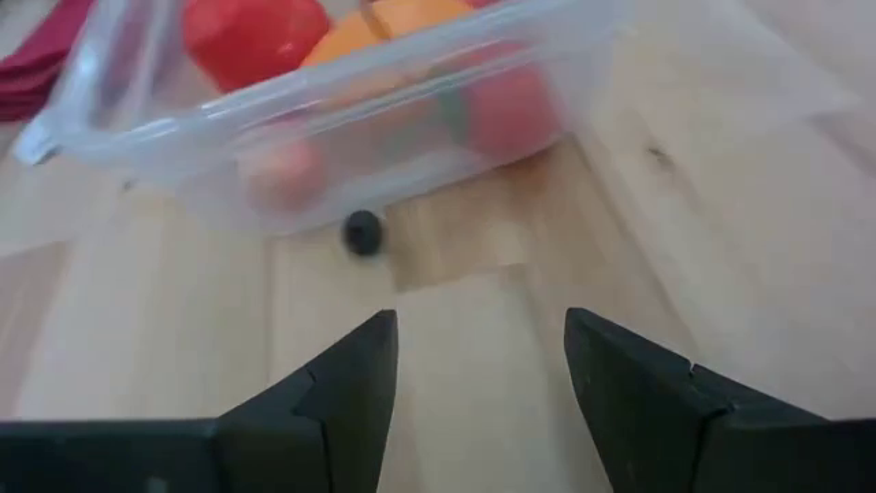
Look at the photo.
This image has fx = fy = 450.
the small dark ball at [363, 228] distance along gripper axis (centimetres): 5
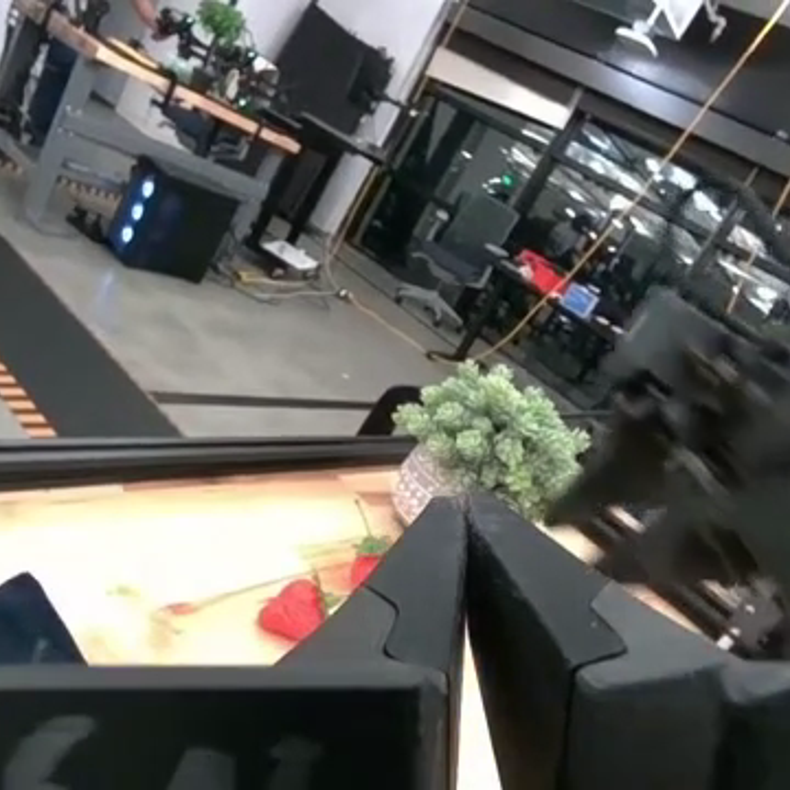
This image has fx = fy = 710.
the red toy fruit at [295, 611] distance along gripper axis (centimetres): 22
